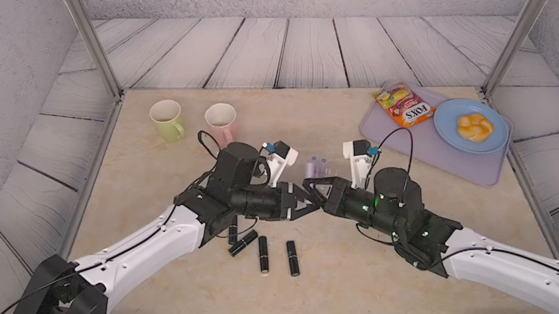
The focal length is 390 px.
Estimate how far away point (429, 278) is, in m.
0.860
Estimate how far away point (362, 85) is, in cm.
127.0
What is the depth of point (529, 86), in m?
1.087
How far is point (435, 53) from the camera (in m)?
1.177
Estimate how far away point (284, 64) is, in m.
1.201
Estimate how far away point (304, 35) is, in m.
1.118
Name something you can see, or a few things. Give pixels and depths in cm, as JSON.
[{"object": "black lipstick", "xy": [293, 256], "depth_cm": 88.3}, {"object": "green mug", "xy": [163, 113], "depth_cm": 106.9}, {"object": "orange snack packet", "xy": [402, 104], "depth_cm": 114.8}, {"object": "bread roll", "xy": [475, 127], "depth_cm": 108.9}, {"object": "blue plate", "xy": [472, 127], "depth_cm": 108.3}]
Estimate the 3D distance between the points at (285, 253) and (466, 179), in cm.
51.0
